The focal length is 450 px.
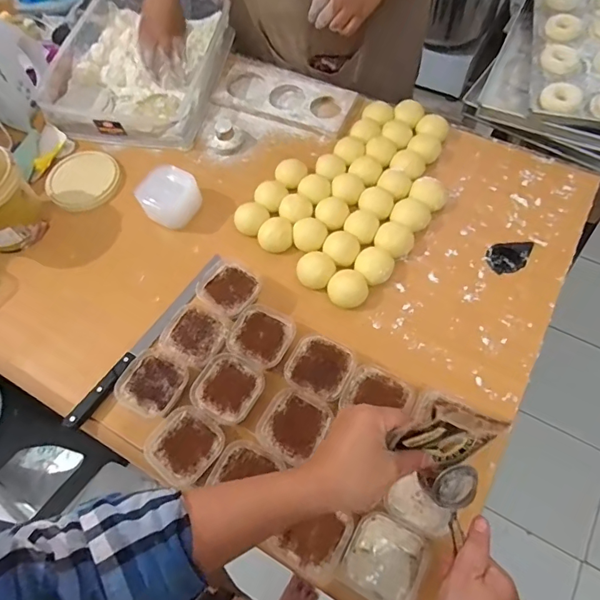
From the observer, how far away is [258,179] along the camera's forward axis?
75.2 centimetres

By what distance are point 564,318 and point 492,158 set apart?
3.666 ft

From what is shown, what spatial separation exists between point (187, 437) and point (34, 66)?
79.5 cm

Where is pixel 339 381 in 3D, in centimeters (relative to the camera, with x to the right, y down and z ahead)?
(4.8, 10.1, 55.7)

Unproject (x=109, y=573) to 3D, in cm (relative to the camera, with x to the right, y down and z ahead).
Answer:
(-12.0, 17.3, 28.5)

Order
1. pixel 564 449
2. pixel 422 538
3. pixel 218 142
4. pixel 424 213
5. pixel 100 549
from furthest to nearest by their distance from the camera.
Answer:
pixel 564 449
pixel 218 142
pixel 424 213
pixel 422 538
pixel 100 549

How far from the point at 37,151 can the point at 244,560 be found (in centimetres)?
99.1

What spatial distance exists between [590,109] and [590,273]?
101.4 centimetres

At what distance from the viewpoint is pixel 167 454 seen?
0.531m

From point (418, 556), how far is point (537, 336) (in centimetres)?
32.9

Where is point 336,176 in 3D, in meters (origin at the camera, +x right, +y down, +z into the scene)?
(0.060, -0.202, 0.739)

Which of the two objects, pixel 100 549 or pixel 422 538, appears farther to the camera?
pixel 422 538

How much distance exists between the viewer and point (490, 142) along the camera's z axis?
783 millimetres

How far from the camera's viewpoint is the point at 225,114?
851 millimetres

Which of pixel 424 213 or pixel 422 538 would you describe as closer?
pixel 422 538

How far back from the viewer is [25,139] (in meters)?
0.824

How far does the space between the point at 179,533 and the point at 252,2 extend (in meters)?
0.928

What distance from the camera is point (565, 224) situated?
69.2 cm

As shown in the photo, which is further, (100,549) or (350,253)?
(350,253)

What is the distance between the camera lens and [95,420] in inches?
23.29

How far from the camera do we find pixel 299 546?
1.559ft

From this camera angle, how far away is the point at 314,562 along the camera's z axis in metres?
0.467

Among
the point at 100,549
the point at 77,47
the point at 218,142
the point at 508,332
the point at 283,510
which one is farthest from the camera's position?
the point at 77,47
